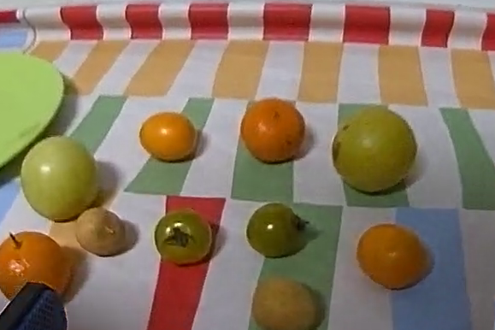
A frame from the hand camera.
If a depth cutoff kept only the closer of the small tan round fruit at (285, 307) and the orange at (271, 125), would the small tan round fruit at (285, 307) be cut out?
no
If the photo is trimmed a little at a time from the top, which of the small tan round fruit at (285, 307) or the orange at (271, 125) gets cut off first?
the orange
If someone wrongly assumed the small tan round fruit at (285, 307) and the orange at (271, 125) were equally far from the camera, would they overestimate or underestimate how big the small tan round fruit at (285, 307) is compared with the orange at (271, 125)?
overestimate
